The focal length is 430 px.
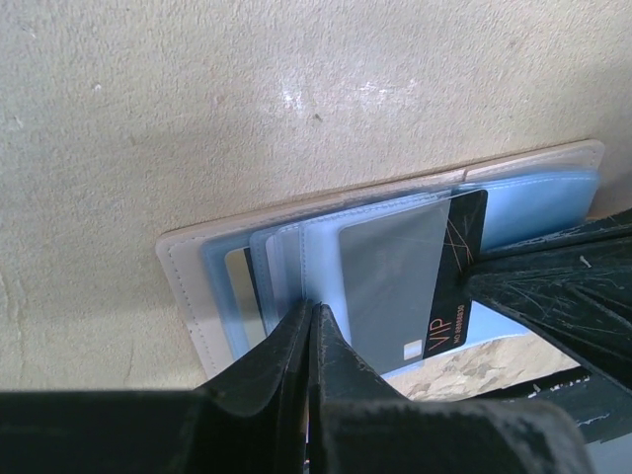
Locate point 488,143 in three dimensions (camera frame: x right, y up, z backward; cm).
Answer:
(5.8, 3.1, -14.0)

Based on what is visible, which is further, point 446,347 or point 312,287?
point 446,347

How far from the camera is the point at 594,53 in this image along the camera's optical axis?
0.13 m

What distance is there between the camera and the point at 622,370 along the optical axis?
0.465 ft

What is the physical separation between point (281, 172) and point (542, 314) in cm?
10.8

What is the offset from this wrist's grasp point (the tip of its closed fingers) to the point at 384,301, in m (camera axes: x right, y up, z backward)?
(0.028, 0.001, -0.014)

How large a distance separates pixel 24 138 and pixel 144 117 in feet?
0.09

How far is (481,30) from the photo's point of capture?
0.379 ft

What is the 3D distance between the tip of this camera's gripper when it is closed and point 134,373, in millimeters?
72

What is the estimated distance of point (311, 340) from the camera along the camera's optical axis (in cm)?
10.6

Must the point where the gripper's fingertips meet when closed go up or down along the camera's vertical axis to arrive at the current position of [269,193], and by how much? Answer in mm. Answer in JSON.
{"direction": "up", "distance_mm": 39}

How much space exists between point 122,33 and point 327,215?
0.07 metres

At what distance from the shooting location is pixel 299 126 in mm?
118

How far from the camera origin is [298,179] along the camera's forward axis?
12.8cm

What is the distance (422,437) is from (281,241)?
4.21 inches

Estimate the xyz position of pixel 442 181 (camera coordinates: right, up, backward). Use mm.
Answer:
(43, 19, -142)

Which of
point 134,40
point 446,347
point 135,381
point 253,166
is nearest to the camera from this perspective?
point 134,40

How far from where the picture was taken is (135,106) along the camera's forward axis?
104mm

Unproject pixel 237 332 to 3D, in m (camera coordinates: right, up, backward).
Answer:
(-0.029, -0.035, -0.157)

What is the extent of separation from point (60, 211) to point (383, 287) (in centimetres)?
10.6

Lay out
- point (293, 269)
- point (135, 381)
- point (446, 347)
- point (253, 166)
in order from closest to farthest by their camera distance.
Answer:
point (253, 166), point (293, 269), point (135, 381), point (446, 347)

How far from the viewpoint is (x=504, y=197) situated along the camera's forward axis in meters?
0.15

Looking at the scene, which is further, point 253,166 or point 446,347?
point 446,347

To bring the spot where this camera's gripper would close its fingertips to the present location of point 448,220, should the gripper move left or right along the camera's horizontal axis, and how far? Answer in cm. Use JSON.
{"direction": "right", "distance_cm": 4.8}

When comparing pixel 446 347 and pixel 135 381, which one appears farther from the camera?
pixel 446 347

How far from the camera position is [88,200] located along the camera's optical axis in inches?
4.52

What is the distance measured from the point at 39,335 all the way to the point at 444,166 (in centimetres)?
14.2
